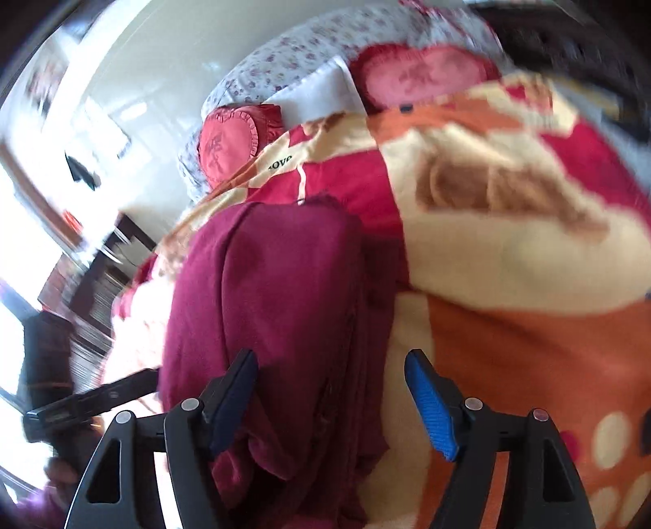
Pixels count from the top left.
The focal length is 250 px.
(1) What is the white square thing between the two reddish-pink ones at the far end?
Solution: It is a white pillow.
(2) Give me the depth of the blanket at (508, 265). Report lengths in cm.
Solution: Around 13.8 cm.
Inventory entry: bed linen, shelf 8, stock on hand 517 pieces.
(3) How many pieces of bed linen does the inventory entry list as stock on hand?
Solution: The entry lists 517 pieces on hand.
(4) What is the depth value of the point at (371, 381) in cm?
Solution: Roughly 14.6 cm from the viewpoint.
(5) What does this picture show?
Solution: A gripper with black jaws is held over a bed with a colourful blanket, a folded maroon cloth item on top and several pillows at the far end.
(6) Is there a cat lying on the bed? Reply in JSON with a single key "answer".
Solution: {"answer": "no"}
